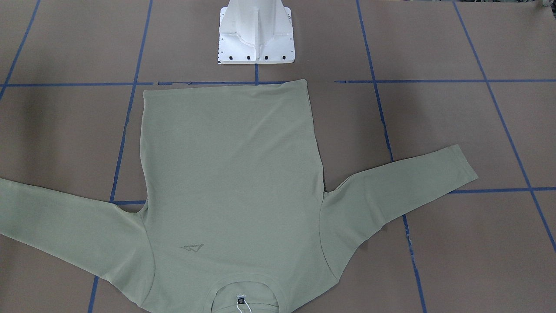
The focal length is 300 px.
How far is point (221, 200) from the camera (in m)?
0.819
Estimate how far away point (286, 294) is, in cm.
72.7
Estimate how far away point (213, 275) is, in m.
0.746
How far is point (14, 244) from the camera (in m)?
0.753
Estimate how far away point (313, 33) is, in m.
1.113
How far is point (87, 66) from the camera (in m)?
1.000
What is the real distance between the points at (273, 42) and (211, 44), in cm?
22.2
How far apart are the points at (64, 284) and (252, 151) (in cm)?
57.2
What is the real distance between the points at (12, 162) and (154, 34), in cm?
59.1
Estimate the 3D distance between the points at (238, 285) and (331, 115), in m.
0.569
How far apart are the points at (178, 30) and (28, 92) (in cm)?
51.3
